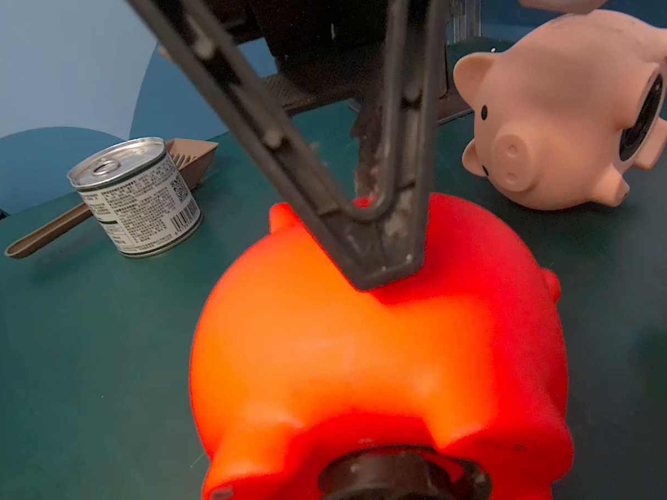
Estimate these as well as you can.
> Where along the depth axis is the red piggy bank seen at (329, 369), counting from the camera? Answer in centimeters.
8.0 centimeters
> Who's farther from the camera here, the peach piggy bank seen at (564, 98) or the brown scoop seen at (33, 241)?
the brown scoop
